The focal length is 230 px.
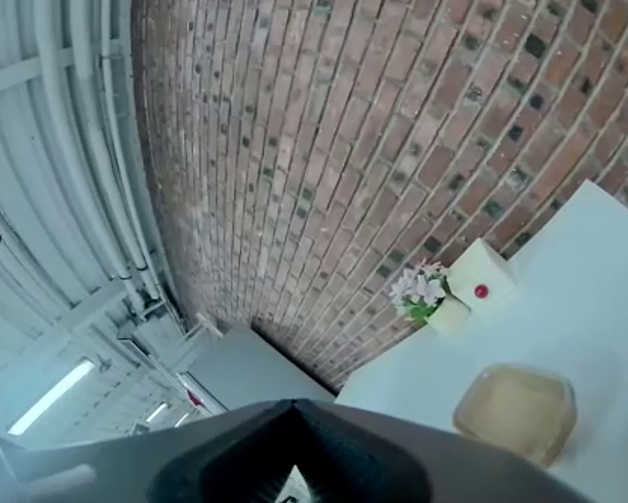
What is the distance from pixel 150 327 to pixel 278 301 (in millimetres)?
1964

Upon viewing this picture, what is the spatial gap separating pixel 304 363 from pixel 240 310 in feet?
1.83

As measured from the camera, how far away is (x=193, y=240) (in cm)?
133.0

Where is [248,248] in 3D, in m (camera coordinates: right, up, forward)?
(-0.307, 0.018, 1.051)

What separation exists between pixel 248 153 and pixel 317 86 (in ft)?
1.11

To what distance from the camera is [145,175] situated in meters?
1.28

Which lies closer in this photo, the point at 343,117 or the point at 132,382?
the point at 343,117

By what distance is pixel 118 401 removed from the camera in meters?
2.31

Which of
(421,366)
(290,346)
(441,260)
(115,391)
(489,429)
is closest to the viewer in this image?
(489,429)

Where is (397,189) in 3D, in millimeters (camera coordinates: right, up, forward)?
(214, 161, 577)

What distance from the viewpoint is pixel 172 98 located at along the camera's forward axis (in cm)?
80.8

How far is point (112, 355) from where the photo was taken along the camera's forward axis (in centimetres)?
206.6

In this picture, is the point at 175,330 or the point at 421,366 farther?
the point at 175,330

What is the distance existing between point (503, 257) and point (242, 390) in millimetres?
1304

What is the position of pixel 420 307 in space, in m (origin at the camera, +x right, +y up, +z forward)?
(0.272, -0.135, 0.545)

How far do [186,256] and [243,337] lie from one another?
74.1 cm

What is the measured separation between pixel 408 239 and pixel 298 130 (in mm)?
436

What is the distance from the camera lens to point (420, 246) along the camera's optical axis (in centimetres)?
61.2

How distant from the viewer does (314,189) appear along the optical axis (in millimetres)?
710

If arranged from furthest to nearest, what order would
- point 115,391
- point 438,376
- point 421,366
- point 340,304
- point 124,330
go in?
point 115,391, point 124,330, point 340,304, point 421,366, point 438,376

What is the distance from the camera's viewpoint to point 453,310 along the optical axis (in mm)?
492

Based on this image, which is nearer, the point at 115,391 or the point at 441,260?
the point at 441,260

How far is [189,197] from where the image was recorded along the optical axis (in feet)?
3.64
